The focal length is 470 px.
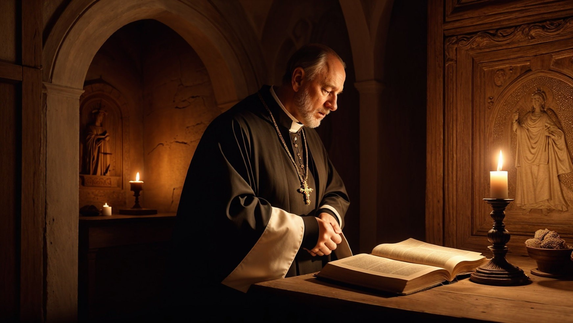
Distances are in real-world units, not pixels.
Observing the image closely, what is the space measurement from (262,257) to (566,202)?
1605 mm

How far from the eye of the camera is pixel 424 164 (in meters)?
4.29

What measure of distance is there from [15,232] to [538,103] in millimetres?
3114

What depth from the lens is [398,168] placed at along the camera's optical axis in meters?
4.39

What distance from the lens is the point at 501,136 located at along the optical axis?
2.62m

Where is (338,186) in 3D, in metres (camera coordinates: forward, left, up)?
(2.94, -0.32, -0.16)

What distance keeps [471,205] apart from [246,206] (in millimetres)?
1350

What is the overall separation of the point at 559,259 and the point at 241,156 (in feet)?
4.71

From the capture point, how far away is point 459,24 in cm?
272

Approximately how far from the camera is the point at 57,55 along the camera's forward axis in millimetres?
3223

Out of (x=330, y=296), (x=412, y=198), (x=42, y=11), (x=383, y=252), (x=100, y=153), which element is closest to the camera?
(x=330, y=296)

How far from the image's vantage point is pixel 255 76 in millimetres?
4734

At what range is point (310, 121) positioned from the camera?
8.96 feet

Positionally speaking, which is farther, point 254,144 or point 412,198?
point 412,198

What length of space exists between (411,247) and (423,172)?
2422mm

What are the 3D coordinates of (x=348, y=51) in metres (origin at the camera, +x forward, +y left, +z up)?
(4.73, -0.61, 1.10)

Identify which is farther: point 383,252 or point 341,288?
point 383,252

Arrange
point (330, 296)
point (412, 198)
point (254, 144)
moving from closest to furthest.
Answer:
point (330, 296), point (254, 144), point (412, 198)

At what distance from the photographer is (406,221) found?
4.37 meters

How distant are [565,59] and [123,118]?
489cm

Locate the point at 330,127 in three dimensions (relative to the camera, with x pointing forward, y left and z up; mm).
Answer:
(4773, -438, 342)

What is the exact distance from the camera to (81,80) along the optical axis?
3389 millimetres

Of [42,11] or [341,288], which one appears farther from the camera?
[42,11]
